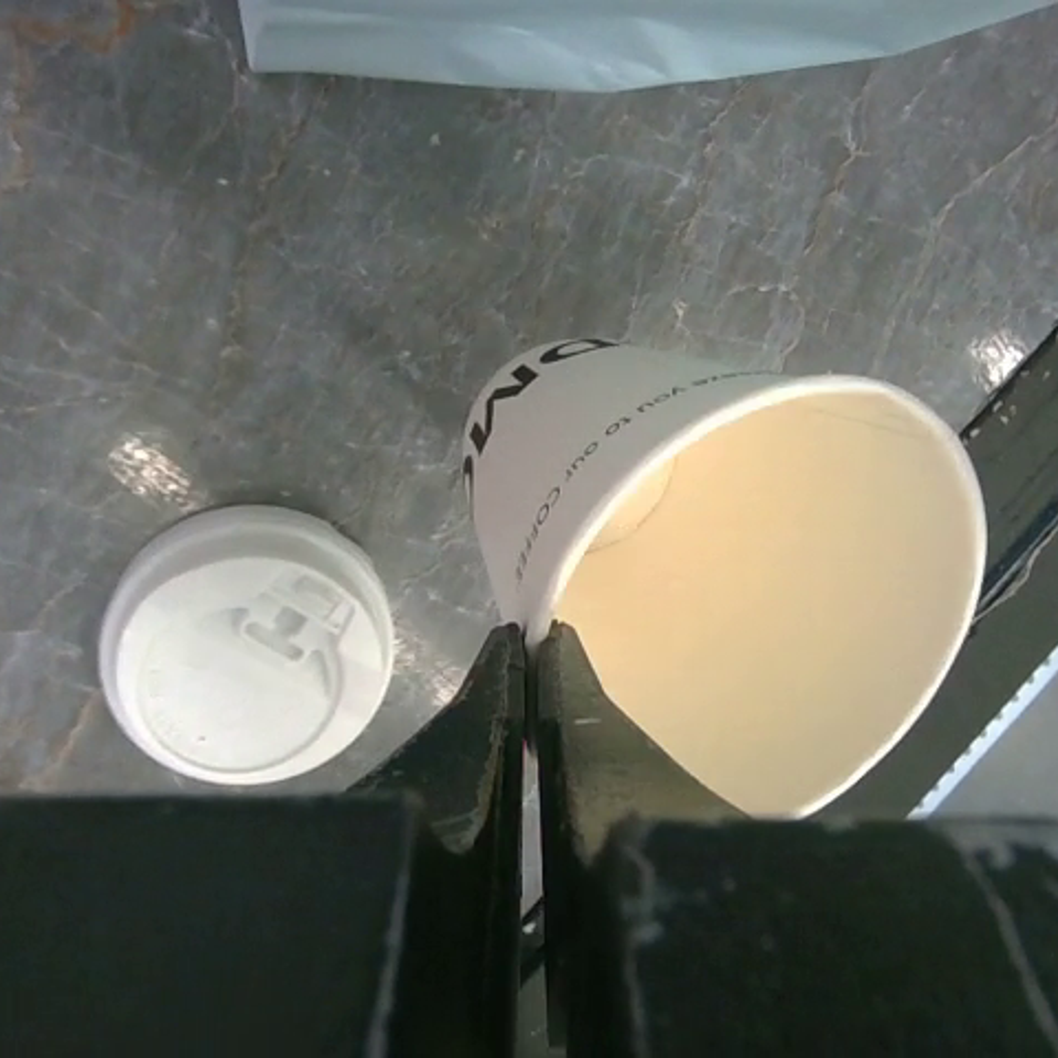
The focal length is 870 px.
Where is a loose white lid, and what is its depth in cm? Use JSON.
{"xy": [245, 673], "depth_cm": 26.3}
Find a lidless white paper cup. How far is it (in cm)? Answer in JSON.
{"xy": [752, 574], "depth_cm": 19.8}
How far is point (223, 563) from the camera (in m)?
0.24
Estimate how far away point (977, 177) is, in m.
0.32
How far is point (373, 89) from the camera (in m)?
0.25
